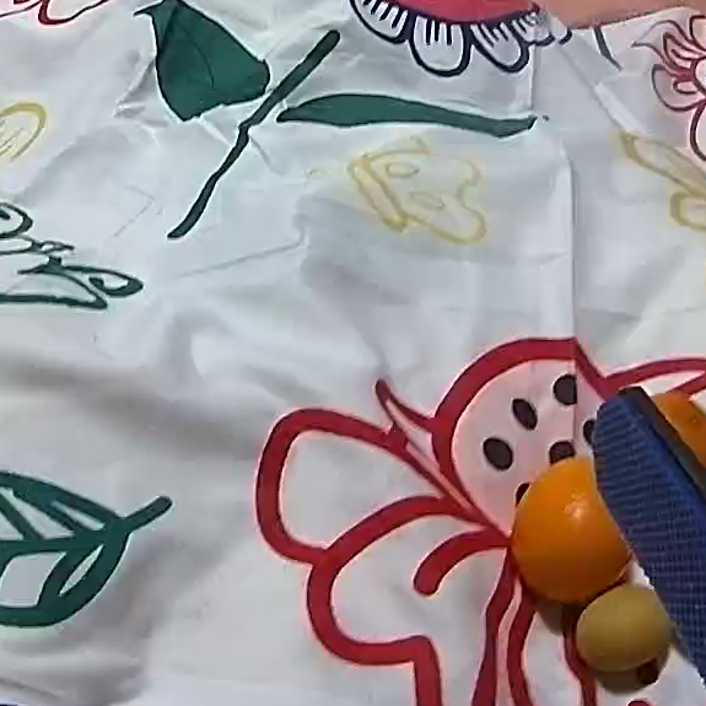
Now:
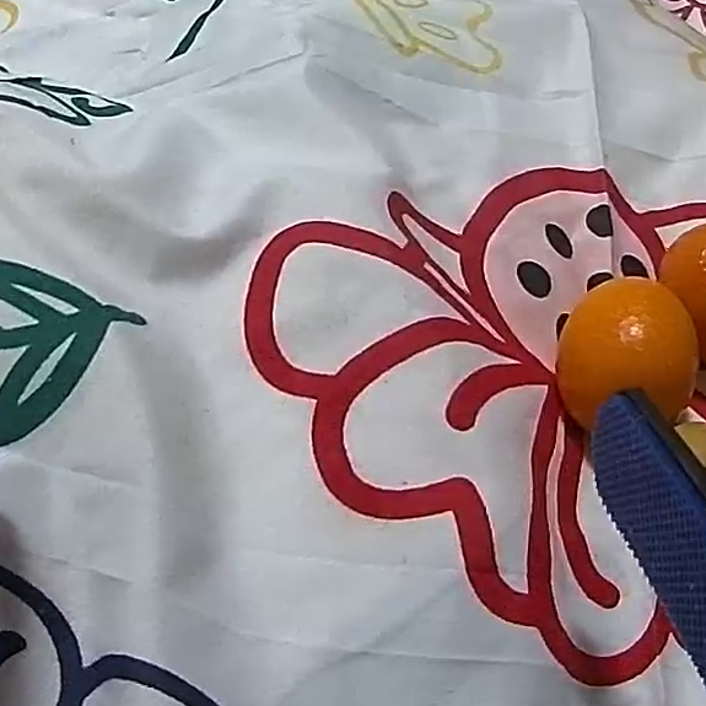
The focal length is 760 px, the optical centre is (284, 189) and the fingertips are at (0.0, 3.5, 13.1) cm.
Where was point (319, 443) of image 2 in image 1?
[311, 601]
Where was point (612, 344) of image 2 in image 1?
[557, 525]
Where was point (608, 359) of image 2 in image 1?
[553, 536]
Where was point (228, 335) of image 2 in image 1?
[239, 509]
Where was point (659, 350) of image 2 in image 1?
[593, 535]
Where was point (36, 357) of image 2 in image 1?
[72, 561]
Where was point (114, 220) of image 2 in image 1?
[135, 409]
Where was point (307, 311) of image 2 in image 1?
[306, 492]
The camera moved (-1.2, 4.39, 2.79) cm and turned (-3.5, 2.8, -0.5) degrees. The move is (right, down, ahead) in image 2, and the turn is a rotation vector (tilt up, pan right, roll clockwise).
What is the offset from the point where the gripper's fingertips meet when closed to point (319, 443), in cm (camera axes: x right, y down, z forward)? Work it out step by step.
Same point in image 1: (311, 601)
Lens distortion: too large to triangulate
Depth ~ 15.4 cm
Right of the camera ~ 0.7 cm
Down from the camera ~ 5.4 cm
Offset = (right, down, depth) - fingertips = (0.7, 5.4, 15.4) - (0.0, 3.5, 13.1) = (0.7, 1.9, 2.3) cm
Between the fingers? no
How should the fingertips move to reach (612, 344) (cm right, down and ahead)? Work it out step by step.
Same point in image 1: (557, 525)
Lens distortion: too large to triangulate
Depth ~ 16.7 cm
Right of the camera ~ 7.9 cm
Down from the camera ~ 3.7 cm
Offset = (right, down, depth) - fingertips = (7.9, 3.7, 16.7) - (0.0, 3.5, 13.1) = (7.9, 0.2, 3.6) cm
Between the fingers? no
